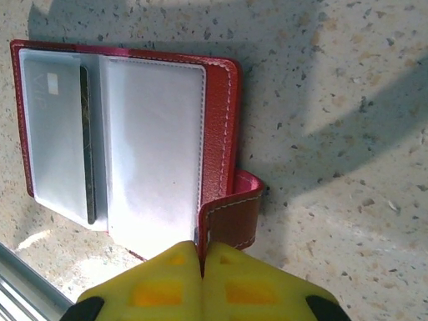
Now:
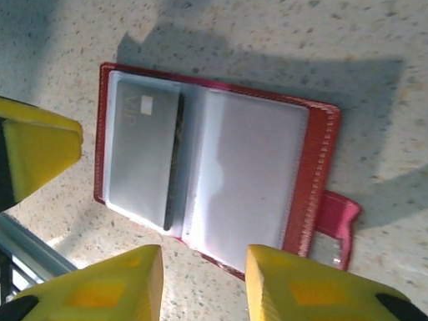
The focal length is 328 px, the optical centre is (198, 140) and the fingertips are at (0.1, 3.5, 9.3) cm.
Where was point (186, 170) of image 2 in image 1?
[101, 155]
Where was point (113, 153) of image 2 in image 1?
[32, 142]
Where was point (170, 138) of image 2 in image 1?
[79, 120]
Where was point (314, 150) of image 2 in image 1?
[217, 119]
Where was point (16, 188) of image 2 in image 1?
out of view
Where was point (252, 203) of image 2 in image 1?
[164, 188]
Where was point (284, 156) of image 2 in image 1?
[187, 129]
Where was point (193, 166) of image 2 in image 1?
[106, 149]
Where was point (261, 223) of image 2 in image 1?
[176, 211]
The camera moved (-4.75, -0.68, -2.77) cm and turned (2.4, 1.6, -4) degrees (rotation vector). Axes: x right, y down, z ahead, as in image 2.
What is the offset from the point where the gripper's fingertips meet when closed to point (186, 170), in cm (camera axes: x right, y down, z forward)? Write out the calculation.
Same point in image 1: (101, 155)
Lens distortion: small
Without the rotation = (101, 155) rotated by (-2.4, -1.6, 4) degrees = (89, 162)
Shift in x = 89 - 186 = -97 px
Pixels from centre = 89 - 198 = -109 px
Depth = (focal length * move right - pixels from centre * move ahead) / shift = (328 * (-4.75) - (-109) * (-2.77)) / (-97) = (-1558 - 301.93) / (-97) = -1859.93 / (-97) = 19.2 cm
Right of the camera = (x - centre x) * depth / focal length = (186 - 198) * 19.2 / 328 = -0.7 cm
Down from the camera = (y - centre y) * depth / focal length = (170 - 140) * 19.2 / 328 = 1.8 cm
From the fingertips = (right, down, depth) - fingertips = (-0.7, 1.8, 19.2) - (0.1, 3.5, 9.3) = (-0.8, -1.7, 9.9) cm
Between the fingers? no
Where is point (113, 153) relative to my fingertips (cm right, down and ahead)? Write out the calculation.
Same point in image 1: (32, 142)
Lens distortion: small
Without the rotation = (32, 142) rotated by (-2.4, -1.6, 4) degrees = (20, 144)
Shift in x = 20 - 113 = -93 px
Pixels from centre = 20 - 198 = -178 px
Depth = (focal length * move right - pixels from centre * move ahead) / shift = (328 * (-4.75) - (-178) * (-2.77)) / (-93) = (-1558 - 493.06) / (-93) = -2051.06 / (-93) = 22.1 cm
Right of the camera = (x - centre x) * depth / focal length = (113 - 198) * 22.1 / 328 = -5.7 cm
Down from the camera = (y - centre y) * depth / focal length = (153 - 140) * 22.1 / 328 = 0.9 cm
From the fingertips = (right, down, depth) - fingertips = (-5.7, 0.9, 22.1) - (0.1, 3.5, 9.3) = (-5.8, -2.6, 12.8) cm
Between the fingers? no
